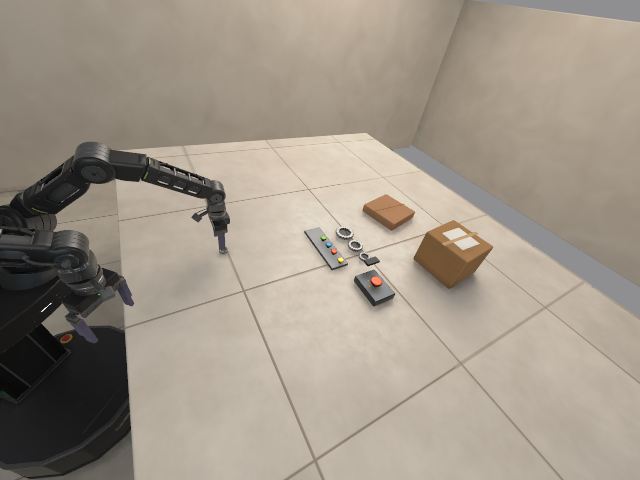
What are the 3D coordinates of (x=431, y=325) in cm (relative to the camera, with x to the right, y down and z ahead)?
(44.2, 33.9, 110.5)

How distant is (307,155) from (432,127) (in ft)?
10.17

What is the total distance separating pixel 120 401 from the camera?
47.80 inches

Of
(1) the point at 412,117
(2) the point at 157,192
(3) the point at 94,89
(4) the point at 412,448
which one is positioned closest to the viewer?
(4) the point at 412,448

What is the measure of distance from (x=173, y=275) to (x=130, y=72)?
7.321 feet

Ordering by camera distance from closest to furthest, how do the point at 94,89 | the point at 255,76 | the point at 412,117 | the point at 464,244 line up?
the point at 464,244 → the point at 94,89 → the point at 255,76 → the point at 412,117

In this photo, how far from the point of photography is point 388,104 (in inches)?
152.20

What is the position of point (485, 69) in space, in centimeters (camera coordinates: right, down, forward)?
(207.1, -213.4, 348.7)

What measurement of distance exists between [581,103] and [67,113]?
15.628 ft

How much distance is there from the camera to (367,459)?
751 millimetres

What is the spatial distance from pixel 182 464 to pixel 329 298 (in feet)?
2.18

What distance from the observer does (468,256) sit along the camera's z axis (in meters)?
1.18

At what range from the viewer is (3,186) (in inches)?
95.27

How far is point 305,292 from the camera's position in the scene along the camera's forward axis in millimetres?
1136

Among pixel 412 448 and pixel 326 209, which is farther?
pixel 326 209

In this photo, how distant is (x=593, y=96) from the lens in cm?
271.3

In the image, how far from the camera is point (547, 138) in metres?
3.10

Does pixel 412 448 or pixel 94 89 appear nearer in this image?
pixel 412 448

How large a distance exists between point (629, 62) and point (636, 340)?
274.6 centimetres

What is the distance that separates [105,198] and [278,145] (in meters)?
1.76

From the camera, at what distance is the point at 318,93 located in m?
3.27

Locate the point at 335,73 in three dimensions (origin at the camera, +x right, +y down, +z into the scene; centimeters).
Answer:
(17.9, -192.2, 321.5)

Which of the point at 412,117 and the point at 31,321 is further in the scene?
the point at 412,117
